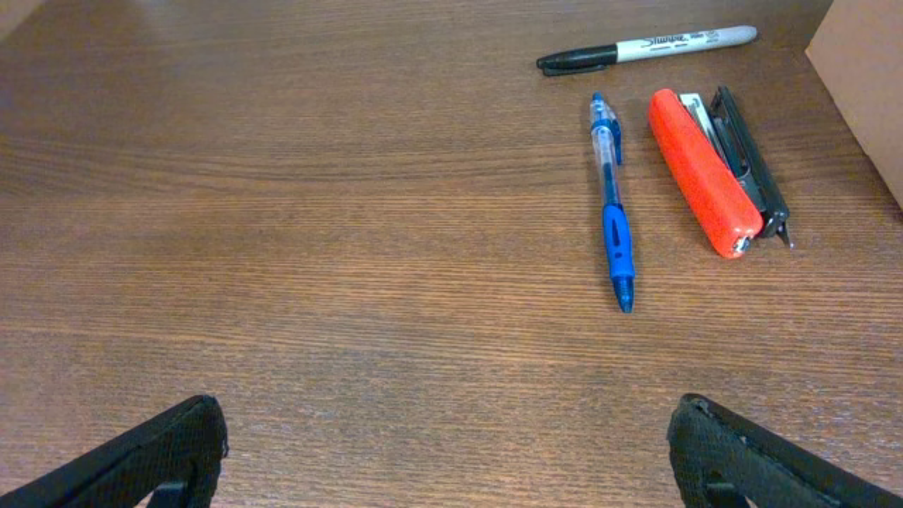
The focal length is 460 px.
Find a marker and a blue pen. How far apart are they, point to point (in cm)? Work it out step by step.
Marker: pixel (587, 58), depth ≈ 29.6 cm
Blue pen: pixel (607, 127), depth ≈ 26.0 cm
Difference across the image ≈ 5.5 cm
Depth difference = 29.6 - 26.0 = 3.6 cm
Straight-line distance = sqrt(difference across the image^2 + depth difference^2) = sqrt(5.5^2 + 3.6^2) = 6.6 cm
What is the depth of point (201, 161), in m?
0.313
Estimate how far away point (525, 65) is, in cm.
31.5
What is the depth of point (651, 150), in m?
0.258
